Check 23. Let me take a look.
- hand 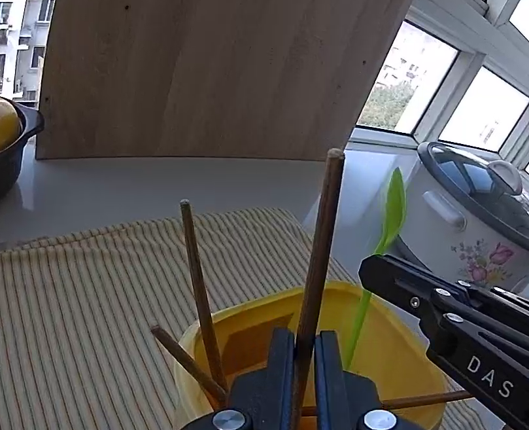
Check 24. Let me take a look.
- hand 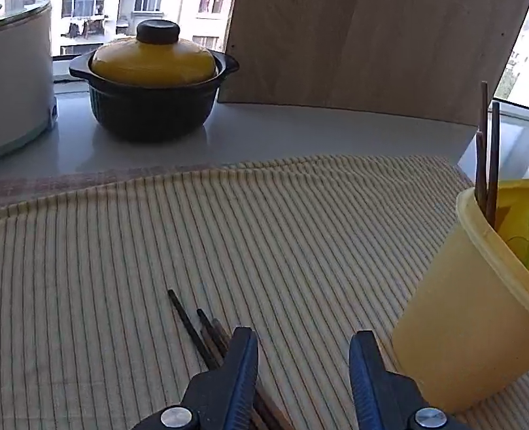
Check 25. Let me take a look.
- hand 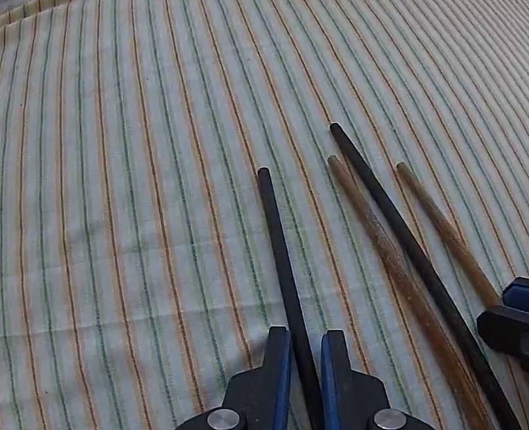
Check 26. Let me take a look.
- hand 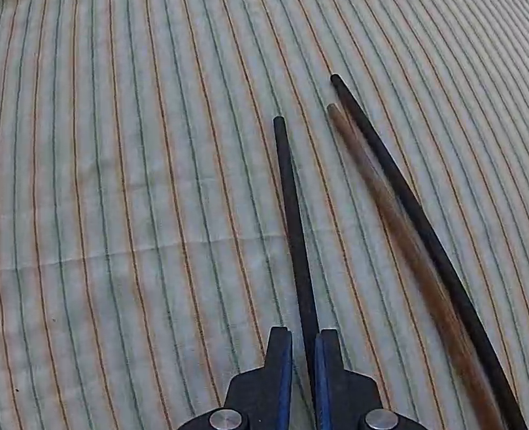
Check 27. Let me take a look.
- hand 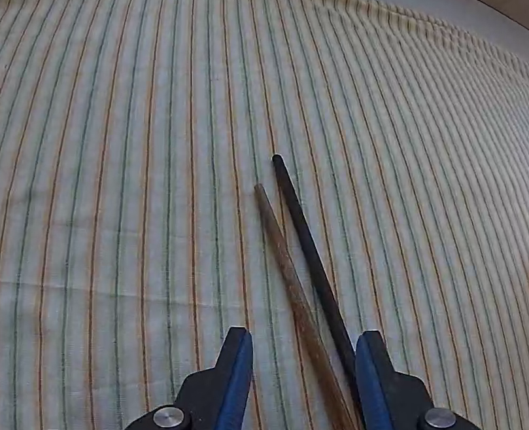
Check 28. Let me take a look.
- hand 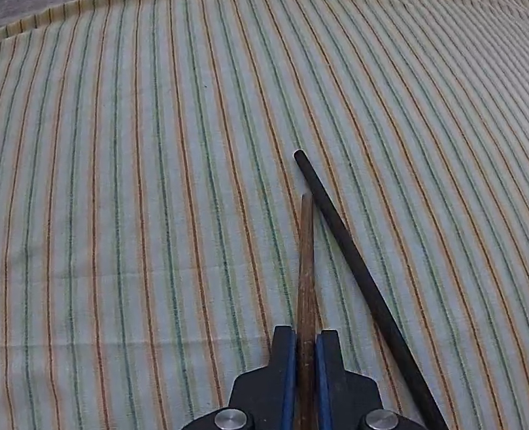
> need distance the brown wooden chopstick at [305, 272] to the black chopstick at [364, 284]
Roughly 21 mm.
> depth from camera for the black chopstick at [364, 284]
Roughly 134 mm.
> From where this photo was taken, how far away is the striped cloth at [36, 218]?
Roughly 138 mm.
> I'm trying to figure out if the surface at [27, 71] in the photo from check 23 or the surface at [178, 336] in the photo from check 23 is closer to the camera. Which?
The surface at [178, 336] in the photo from check 23.
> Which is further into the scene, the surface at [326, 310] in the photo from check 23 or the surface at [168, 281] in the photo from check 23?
The surface at [168, 281] in the photo from check 23.
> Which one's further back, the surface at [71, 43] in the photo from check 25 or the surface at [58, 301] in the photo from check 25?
The surface at [71, 43] in the photo from check 25.
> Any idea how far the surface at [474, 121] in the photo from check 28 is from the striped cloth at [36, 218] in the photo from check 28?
Roughly 207 mm.
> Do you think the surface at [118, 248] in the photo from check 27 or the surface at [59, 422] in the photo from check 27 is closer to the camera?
The surface at [59, 422] in the photo from check 27.
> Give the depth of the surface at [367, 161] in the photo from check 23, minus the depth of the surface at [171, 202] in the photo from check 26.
713 mm.
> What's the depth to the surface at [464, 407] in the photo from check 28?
Roughly 115 mm.
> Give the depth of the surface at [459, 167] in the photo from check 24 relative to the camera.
Roughly 544 mm.
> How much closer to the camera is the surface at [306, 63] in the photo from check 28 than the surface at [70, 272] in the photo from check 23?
155 mm.
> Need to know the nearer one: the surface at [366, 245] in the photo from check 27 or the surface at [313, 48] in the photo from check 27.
The surface at [366, 245] in the photo from check 27.
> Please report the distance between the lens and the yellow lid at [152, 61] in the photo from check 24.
Roughly 394 mm.
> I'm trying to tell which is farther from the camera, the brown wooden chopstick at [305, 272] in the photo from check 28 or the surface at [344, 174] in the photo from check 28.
The surface at [344, 174] in the photo from check 28.
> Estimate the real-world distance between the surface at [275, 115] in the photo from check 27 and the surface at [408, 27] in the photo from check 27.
Roughly 179 mm.
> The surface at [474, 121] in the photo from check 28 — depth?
Roughly 185 mm.
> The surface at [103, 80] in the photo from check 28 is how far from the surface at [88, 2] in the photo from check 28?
Roughly 79 mm.
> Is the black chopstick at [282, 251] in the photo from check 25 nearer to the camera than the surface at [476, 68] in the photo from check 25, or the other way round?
The black chopstick at [282, 251] in the photo from check 25.
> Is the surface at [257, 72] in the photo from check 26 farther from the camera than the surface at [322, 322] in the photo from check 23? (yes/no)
No.
